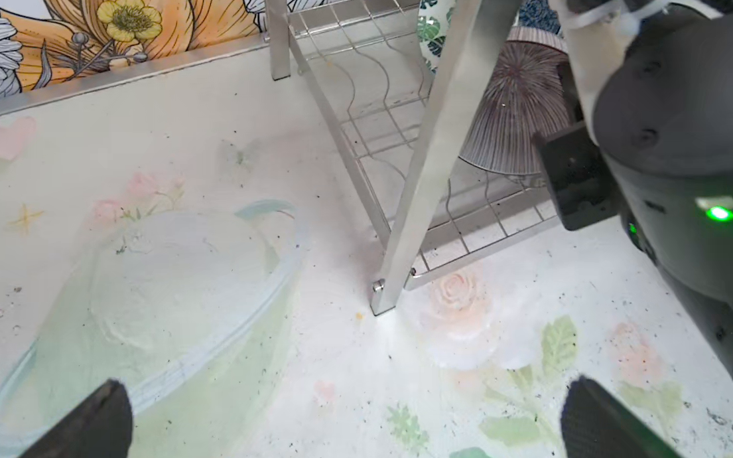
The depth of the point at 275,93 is nineteen inches.
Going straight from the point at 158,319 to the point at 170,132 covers seven inches.
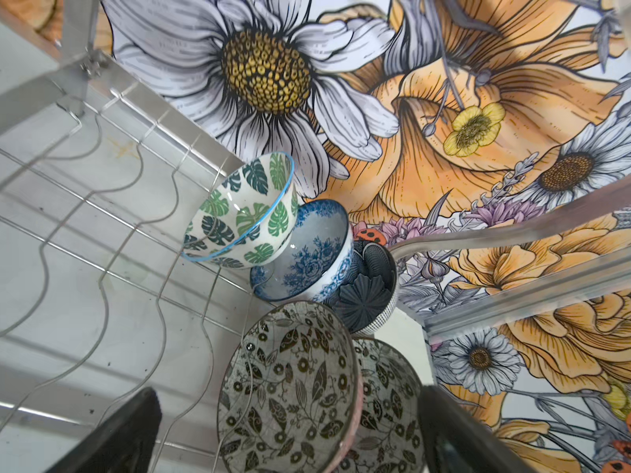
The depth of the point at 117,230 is nine inches.
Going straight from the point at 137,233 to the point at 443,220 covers seventeen inches.
